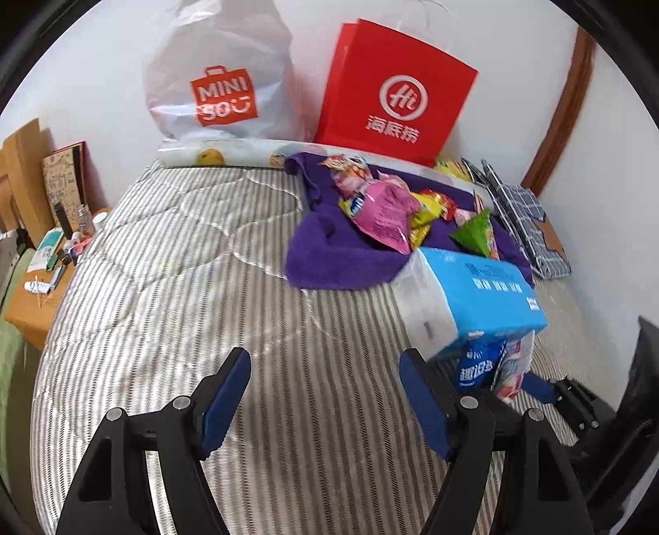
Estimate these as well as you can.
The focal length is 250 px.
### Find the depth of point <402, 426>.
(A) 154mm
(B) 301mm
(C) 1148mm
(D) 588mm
(A)

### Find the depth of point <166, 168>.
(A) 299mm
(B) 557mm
(A)

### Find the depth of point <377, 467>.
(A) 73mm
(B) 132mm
(B)

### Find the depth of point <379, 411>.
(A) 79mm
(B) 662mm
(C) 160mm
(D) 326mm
(C)

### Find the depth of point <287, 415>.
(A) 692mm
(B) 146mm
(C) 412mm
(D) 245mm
(B)

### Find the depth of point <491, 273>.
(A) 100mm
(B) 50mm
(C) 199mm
(C)

